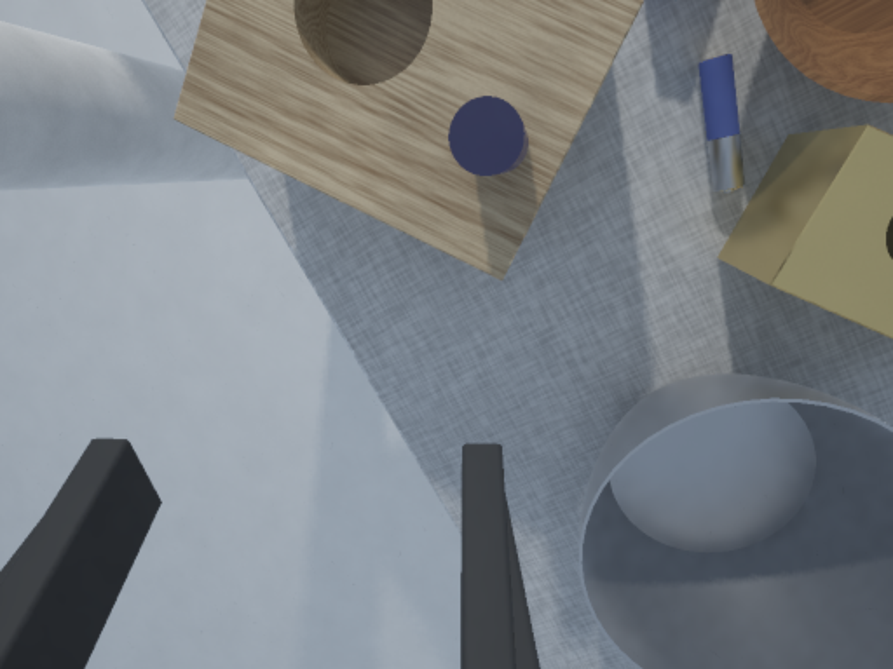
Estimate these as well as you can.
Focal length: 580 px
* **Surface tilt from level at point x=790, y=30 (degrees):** 54
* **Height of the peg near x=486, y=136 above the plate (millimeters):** 39
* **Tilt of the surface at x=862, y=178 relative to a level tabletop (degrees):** 0
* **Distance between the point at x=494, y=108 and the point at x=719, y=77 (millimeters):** 120
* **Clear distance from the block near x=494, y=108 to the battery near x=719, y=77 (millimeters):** 29
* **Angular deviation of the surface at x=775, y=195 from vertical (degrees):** 0
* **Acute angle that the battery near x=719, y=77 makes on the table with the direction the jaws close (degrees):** 77
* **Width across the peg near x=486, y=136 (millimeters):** 15
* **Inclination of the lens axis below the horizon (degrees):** 72
